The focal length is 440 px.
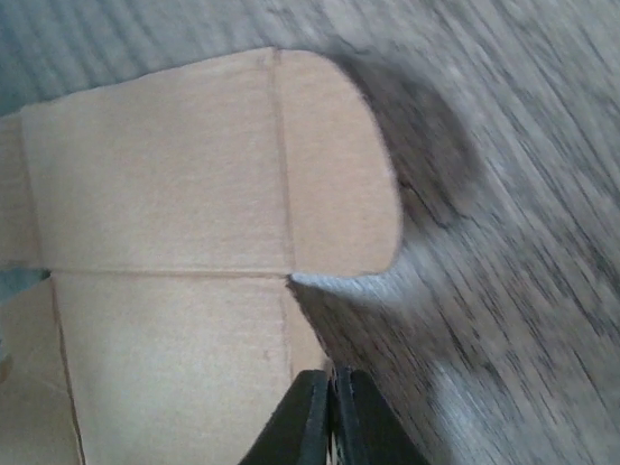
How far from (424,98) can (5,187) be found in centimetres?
15.2

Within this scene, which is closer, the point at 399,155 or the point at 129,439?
the point at 399,155

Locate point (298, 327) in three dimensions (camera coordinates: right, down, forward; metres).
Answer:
(-0.003, 0.026, 0.120)

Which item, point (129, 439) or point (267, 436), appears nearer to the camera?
point (267, 436)

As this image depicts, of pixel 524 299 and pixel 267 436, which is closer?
pixel 267 436

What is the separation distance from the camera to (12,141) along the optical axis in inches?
6.32

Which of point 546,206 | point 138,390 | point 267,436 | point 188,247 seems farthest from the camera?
point 138,390

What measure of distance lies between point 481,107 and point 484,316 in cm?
4.7

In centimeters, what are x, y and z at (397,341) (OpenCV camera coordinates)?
(2.2, 2.7, 10.9)

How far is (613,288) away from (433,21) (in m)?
0.07

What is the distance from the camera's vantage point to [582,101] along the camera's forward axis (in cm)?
8.4

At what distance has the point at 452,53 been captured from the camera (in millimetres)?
94

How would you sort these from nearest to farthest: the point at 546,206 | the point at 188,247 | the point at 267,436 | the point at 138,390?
the point at 267,436 → the point at 546,206 → the point at 188,247 → the point at 138,390

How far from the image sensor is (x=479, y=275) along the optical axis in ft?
0.32

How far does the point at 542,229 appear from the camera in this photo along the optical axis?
9.1 centimetres

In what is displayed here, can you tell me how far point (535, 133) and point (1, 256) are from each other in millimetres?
182

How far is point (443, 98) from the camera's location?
96 millimetres

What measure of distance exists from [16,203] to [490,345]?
0.545ft

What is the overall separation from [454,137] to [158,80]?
0.283 feet

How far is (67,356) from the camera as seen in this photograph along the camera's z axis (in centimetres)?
16.8

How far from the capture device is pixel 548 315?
3.63 inches

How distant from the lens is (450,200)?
0.10 meters

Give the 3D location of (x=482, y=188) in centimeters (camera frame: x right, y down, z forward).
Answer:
(3.8, -1.0, 9.5)
